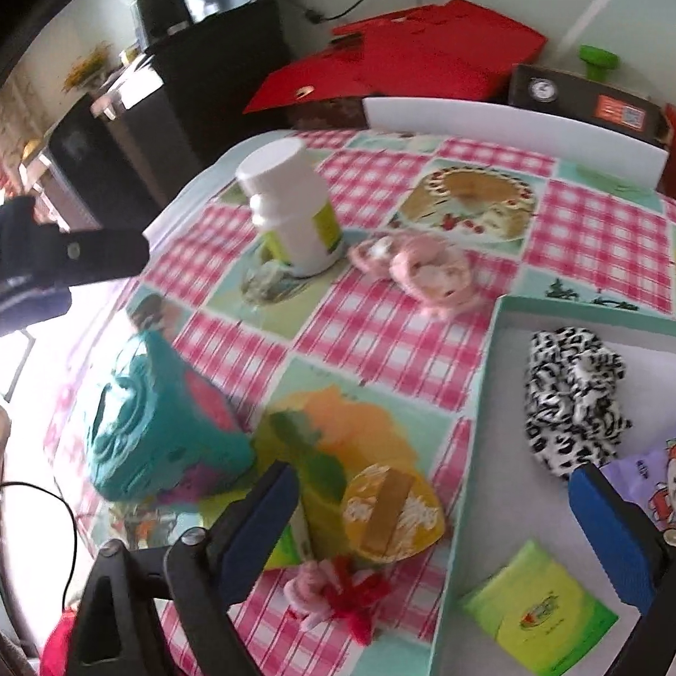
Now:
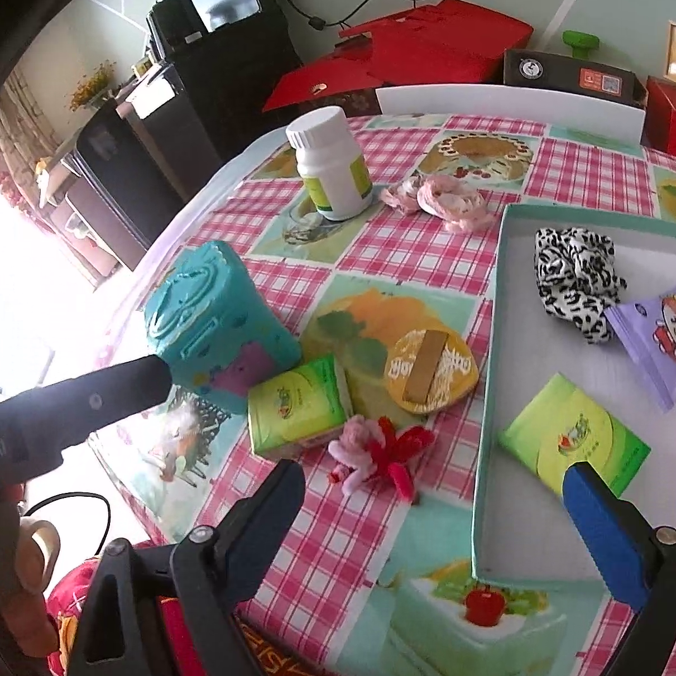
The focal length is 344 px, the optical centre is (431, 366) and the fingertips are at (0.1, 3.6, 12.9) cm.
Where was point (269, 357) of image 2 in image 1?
[217, 473]
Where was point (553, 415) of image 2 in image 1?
[521, 591]
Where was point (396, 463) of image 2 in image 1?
[353, 610]
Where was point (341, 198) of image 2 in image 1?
[303, 254]
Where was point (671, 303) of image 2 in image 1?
out of view
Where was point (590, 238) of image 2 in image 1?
[599, 359]
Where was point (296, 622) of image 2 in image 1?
out of view
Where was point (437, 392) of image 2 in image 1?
[398, 544]
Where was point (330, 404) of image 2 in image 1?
[283, 544]
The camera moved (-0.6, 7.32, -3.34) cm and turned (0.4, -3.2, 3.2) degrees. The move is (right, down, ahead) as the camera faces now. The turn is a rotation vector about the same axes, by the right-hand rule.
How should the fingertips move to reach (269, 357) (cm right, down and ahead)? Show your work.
Same point in image 1: (217, 473)
Lens distortion: too large to triangulate
Depth by eye ≈ 20.1 cm
Right of the camera ≈ -10.3 cm
Down from the camera ≈ -0.6 cm
Offset = (right, down, depth) - fingertips = (-10.3, -0.6, 20.1) - (0.1, 3.6, 12.9) = (-10.4, -4.2, 7.2) cm
If I closed now, would that point be between the fingertips? no
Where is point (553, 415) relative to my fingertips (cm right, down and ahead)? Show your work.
Same point in image 1: (521, 591)
Lens distortion: too large to triangulate
Depth by eye ≈ 15.3 cm
Right of the camera ≈ 5.7 cm
Down from the camera ≈ 2.3 cm
Offset = (right, down, depth) - fingertips = (5.7, 2.3, 15.3) - (0.1, 3.6, 12.9) = (5.6, -1.3, 2.4) cm
If I closed now, would that point be between the fingertips? no
